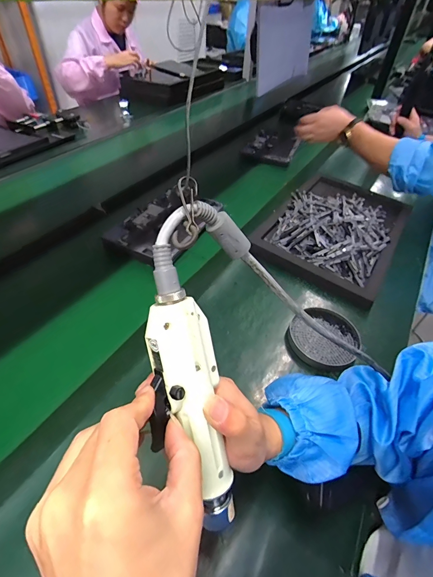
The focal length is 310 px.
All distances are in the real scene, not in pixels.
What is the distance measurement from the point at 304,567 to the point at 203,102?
1853 mm

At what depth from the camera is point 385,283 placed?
62.7 centimetres

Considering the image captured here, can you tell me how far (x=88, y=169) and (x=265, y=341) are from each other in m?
1.342

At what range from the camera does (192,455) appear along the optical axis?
0.583 feet

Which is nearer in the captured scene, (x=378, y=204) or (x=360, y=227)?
(x=360, y=227)

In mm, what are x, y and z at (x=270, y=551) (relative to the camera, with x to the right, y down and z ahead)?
(56, 276, 324)

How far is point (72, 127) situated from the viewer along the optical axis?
43.31 inches

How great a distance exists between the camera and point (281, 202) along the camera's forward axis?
0.756m

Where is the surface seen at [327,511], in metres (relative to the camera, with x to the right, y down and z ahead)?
(0.125, 0.252, 0.350)

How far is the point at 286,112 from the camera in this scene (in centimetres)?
128.2

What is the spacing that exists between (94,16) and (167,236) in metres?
1.711

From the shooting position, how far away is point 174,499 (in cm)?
15.5

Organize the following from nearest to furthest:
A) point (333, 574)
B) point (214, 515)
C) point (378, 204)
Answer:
point (214, 515), point (333, 574), point (378, 204)

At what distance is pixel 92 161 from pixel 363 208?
1246 mm

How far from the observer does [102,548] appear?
120 mm

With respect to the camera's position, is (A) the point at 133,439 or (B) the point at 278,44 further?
(B) the point at 278,44

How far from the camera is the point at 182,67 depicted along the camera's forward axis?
1446 mm

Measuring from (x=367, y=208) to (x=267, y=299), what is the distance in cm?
38.8

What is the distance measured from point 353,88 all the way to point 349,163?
1124 millimetres

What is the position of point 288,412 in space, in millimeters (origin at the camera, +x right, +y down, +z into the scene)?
(69, 120, 298)

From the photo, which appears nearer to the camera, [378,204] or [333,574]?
[333,574]

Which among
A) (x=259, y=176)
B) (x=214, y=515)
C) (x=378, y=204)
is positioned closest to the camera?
(x=214, y=515)

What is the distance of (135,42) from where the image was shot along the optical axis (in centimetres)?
152.9
